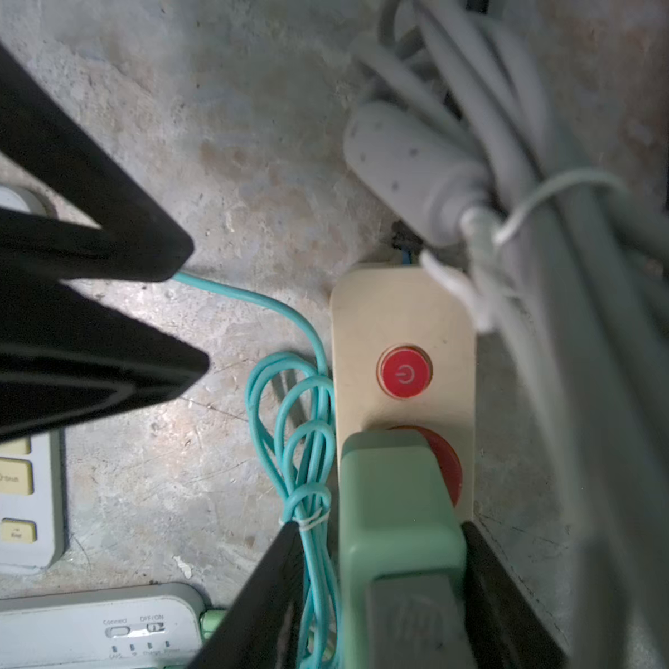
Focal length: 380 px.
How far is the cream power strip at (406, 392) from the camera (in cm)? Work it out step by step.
True size ≈ 4.6 cm
Opposite edges: (335, 392), (475, 392)
Size in pixels = 475 - 335 = 140 px
Distance from the camera = focal length × true size / size in pixels = 380 × 4.6 / 140 = 12.5 cm
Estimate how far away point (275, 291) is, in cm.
14.7
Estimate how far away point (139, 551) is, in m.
0.167
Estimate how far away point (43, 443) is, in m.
0.153
